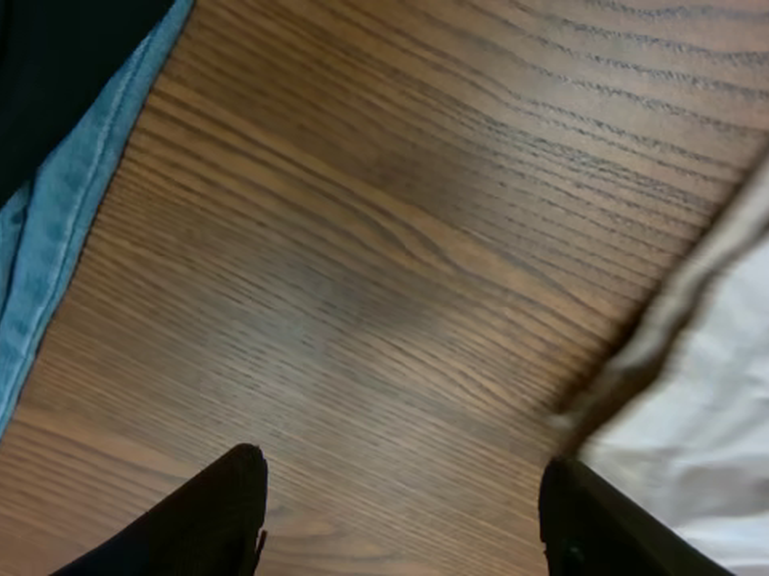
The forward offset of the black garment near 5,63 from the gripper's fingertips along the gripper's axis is 11.2 cm.
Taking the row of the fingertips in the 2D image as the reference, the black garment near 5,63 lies above it.
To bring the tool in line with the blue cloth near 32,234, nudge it left.
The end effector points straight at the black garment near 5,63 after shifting 13.0 cm to the left and 6.5 cm up.
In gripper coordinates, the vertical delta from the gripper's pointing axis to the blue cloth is 0.4 cm up.
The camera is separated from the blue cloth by 19.9 cm.
